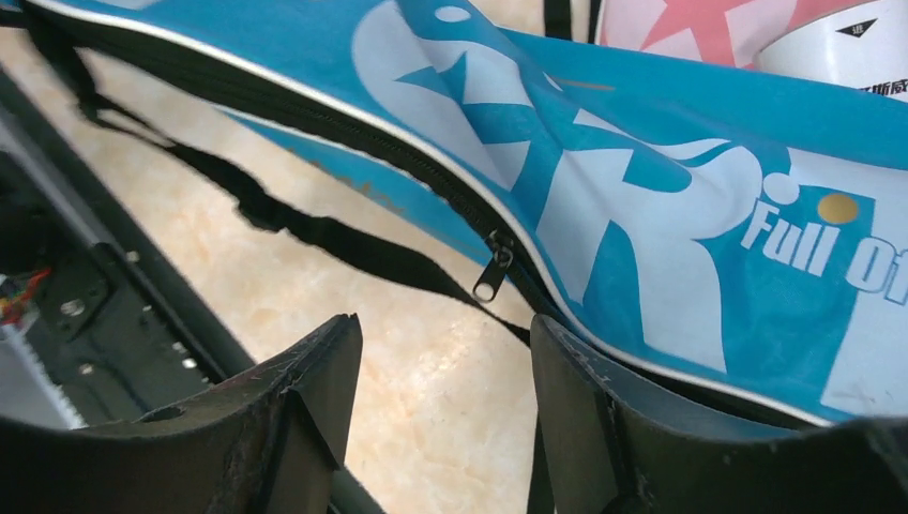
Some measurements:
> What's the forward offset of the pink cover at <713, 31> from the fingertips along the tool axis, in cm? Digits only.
19.0
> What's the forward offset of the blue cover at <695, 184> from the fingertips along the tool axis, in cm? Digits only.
6.3
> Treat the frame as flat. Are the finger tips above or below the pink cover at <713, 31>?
below
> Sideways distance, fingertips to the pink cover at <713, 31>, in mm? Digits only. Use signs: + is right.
+154
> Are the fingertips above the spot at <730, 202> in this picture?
no
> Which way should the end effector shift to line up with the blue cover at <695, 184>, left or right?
right
